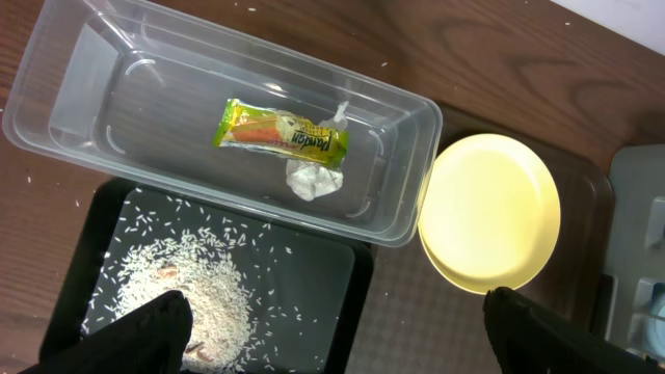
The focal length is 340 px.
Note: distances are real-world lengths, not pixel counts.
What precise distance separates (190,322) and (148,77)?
335 millimetres

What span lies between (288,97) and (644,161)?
45.0 centimetres

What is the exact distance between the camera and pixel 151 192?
349mm

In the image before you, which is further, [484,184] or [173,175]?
[484,184]

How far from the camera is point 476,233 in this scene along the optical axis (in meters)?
0.408

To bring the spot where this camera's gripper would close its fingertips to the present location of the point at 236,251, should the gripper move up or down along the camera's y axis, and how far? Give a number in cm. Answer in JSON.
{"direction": "down", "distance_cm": 3.5}

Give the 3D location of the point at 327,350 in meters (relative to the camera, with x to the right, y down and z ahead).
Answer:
(-0.008, 0.181, 0.374)

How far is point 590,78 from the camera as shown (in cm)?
45.3

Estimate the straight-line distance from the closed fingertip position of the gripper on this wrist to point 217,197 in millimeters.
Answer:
234

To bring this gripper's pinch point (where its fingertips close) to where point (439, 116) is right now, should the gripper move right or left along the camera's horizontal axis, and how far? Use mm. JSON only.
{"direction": "right", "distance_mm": 92}

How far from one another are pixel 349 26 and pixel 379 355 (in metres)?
0.383

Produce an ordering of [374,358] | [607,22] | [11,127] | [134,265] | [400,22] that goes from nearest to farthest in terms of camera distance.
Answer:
1. [11,127]
2. [134,265]
3. [374,358]
4. [400,22]
5. [607,22]

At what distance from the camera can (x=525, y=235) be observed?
418 millimetres

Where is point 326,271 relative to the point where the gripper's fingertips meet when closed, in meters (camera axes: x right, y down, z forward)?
(-0.008, 0.060, 0.282)

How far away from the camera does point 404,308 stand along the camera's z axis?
0.390m

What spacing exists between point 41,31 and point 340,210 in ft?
0.981

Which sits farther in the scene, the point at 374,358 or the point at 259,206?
the point at 374,358

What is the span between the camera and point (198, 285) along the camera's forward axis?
0.352 metres

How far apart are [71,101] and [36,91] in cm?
3.2

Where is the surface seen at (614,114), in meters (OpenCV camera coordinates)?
(0.384, -0.100, 0.457)

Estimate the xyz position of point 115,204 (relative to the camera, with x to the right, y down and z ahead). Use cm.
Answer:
(-22.2, 1.6, 34.0)

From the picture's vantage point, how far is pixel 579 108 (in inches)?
17.62

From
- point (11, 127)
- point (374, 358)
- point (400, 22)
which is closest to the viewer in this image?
point (11, 127)

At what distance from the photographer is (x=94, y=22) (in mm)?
288

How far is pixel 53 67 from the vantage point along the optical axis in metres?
0.272

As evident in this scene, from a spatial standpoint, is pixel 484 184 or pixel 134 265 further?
pixel 484 184

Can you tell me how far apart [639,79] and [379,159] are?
0.400 meters
